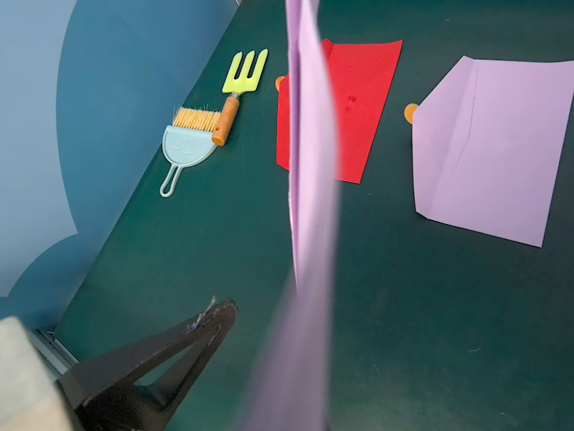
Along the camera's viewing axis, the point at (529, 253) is 339 millimetres out.
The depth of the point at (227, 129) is 548 millimetres.
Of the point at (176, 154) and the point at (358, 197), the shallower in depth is the point at (358, 197).
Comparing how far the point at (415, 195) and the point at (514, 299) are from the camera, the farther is the point at (415, 195).
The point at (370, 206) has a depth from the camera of 421 millimetres.
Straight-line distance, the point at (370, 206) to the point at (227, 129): 270 millimetres.
